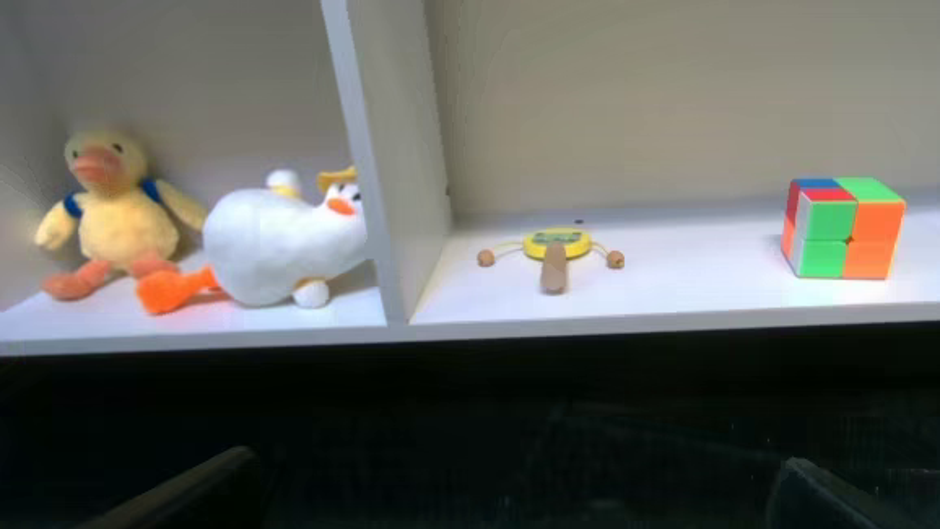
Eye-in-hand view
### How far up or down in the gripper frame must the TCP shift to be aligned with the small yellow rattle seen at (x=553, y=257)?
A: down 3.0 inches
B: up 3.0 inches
A: down 3.0 inches

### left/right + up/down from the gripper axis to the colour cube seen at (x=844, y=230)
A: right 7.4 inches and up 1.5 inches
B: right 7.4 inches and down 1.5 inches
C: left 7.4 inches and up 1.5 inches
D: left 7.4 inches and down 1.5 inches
B: right 7.4 inches and down 1.5 inches

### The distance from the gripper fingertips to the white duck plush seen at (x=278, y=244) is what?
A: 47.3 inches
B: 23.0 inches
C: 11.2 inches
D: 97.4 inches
C: 11.2 inches

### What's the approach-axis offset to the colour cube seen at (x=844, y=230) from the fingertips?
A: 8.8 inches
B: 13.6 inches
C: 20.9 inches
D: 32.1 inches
A: 8.8 inches

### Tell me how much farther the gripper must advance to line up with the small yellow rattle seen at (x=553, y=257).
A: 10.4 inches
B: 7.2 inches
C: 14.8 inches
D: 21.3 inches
A: 10.4 inches

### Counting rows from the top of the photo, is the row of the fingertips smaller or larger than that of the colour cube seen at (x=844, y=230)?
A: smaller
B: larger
B: larger

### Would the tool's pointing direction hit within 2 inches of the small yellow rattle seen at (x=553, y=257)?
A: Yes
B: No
B: No

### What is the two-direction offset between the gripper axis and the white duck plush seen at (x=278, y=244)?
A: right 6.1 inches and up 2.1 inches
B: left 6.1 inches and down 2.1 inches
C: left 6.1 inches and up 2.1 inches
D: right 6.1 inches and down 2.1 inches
B: left 6.1 inches and down 2.1 inches

